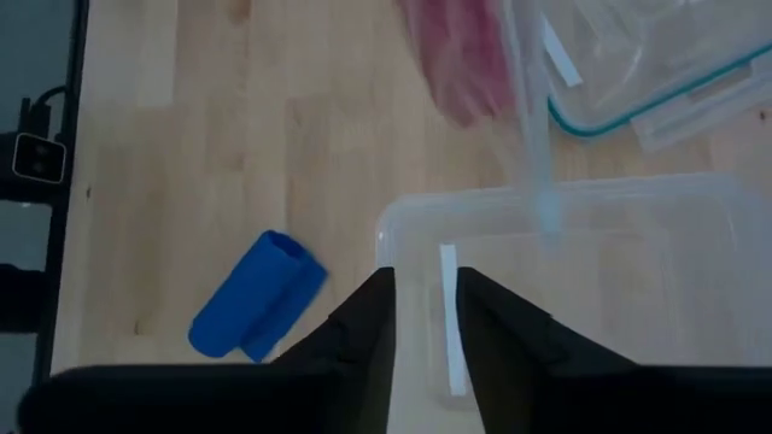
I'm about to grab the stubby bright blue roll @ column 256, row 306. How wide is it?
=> 6.7cm
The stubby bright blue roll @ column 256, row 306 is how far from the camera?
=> 32.0cm
